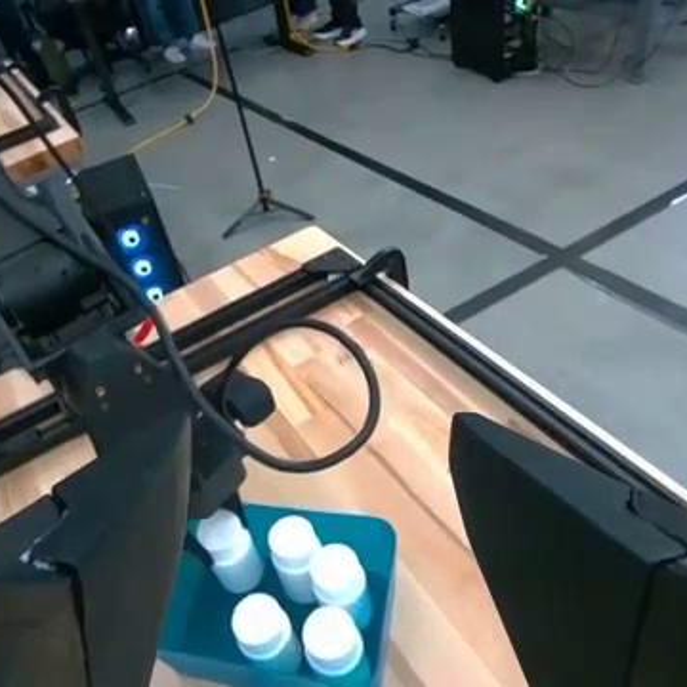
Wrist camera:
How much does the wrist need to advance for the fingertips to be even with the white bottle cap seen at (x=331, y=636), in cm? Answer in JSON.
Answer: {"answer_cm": 22.0}
